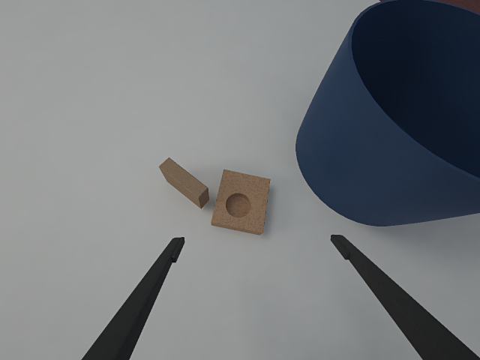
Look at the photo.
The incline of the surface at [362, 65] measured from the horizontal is 87°.
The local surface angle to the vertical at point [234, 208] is 90°.
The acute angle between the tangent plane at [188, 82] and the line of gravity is 90°.
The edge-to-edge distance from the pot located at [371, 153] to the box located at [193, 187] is 0.126 m.
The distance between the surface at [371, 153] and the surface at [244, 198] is 0.138 m.
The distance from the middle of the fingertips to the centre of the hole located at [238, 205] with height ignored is 0.049 m.
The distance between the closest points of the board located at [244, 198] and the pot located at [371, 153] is 0.051 m.
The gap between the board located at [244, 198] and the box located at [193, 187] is 0.009 m.
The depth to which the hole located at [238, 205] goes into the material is 0.011 m.
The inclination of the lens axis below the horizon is 66°.
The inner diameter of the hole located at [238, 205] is 0.029 m.
